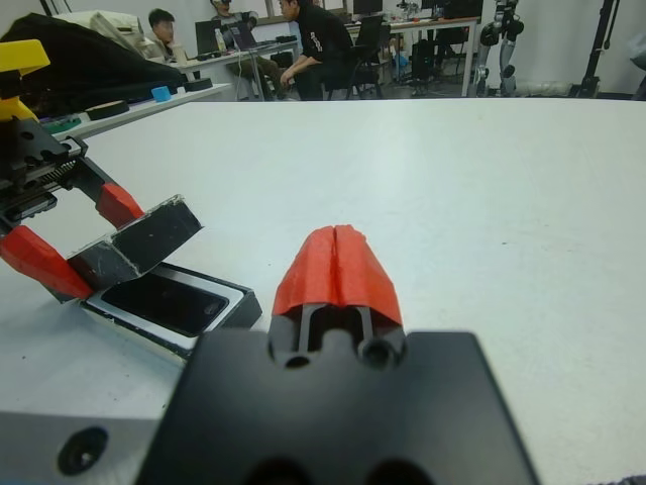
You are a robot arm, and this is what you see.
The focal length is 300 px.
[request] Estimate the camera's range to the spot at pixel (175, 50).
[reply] 95.0 in
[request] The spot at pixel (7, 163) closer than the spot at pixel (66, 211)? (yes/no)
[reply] Yes
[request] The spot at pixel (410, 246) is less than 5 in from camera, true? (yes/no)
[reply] No
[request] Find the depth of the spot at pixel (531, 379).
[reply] 5.2 in
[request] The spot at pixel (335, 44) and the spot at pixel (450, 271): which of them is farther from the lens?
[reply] The spot at pixel (335, 44)
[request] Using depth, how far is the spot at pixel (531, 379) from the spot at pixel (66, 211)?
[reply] 19.1 in
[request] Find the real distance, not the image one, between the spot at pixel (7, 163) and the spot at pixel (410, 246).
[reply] 10.1 in
